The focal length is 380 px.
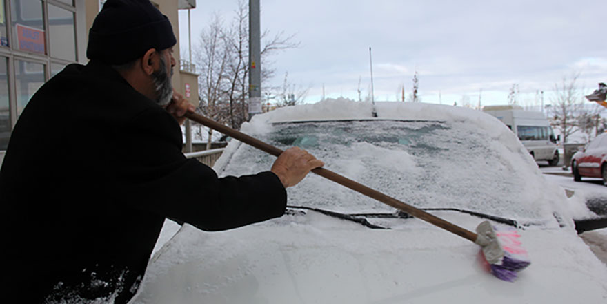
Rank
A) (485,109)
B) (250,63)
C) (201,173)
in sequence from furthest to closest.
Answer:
(485,109)
(250,63)
(201,173)

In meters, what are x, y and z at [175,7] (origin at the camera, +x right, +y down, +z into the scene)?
(-4.23, -4.77, 12.54)

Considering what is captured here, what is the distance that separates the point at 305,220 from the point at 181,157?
2.96 feet

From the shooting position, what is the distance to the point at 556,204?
1.94 metres

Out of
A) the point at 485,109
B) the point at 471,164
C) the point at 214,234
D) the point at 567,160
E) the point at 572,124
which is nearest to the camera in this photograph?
the point at 214,234

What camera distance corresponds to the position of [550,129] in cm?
1634

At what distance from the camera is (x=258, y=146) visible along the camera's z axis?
65.2 inches

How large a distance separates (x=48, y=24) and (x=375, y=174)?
6.85m

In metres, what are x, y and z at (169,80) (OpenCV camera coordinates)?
(-0.47, -0.25, 1.33)

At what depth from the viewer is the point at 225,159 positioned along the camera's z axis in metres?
2.37

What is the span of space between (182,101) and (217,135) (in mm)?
28207

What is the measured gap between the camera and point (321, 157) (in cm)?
222

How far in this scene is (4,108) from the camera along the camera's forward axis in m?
5.73

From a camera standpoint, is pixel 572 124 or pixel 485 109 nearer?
pixel 485 109

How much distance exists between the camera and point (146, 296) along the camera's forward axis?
4.25ft

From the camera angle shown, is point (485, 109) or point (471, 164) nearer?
point (471, 164)

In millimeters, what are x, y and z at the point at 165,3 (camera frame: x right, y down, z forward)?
(-4290, -4613, 11836)

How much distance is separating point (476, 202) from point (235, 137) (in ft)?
4.09

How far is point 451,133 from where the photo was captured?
7.74 feet

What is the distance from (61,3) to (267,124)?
6348 mm

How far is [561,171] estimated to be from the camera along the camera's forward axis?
13.6 meters

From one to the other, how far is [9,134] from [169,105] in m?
5.80
